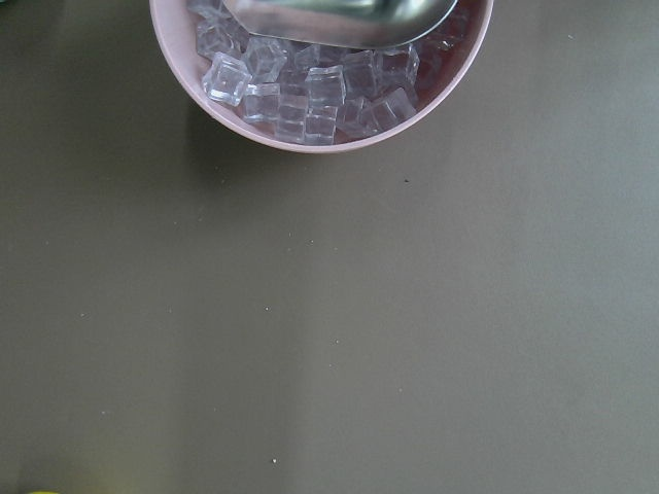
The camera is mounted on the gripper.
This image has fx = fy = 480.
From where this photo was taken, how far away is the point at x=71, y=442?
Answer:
About 14.6 inches
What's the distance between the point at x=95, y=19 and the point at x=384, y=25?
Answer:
About 9.8 inches
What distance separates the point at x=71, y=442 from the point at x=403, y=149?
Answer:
About 13.5 inches
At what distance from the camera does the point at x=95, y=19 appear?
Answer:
About 14.9 inches
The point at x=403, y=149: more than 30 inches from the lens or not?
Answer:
No
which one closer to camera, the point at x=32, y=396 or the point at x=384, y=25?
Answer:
The point at x=384, y=25
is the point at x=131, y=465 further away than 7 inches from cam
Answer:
Yes
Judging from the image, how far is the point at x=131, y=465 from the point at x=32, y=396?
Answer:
About 3.8 inches
